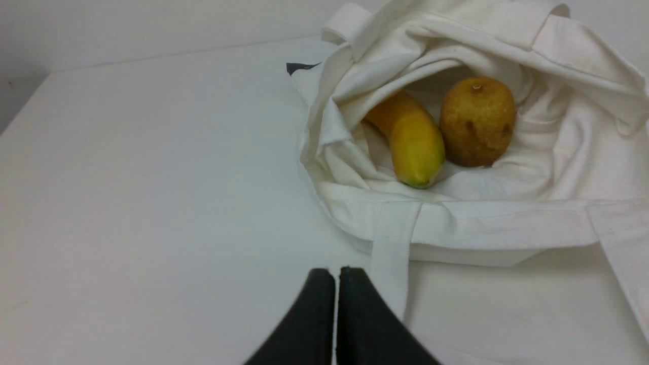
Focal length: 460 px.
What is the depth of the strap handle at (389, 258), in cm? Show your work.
True size ≈ 2.3 cm
Opposite edges: (370, 255), (408, 261)
Apparent size = √((408 - 370)² + (261 - 255)²) = 38 px
Depth = focal length × true size / apparent size = 460 × 2.3 / 38 = 27.8 cm
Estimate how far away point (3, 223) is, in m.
0.404
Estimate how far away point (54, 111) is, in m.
0.541
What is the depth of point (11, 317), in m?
0.327
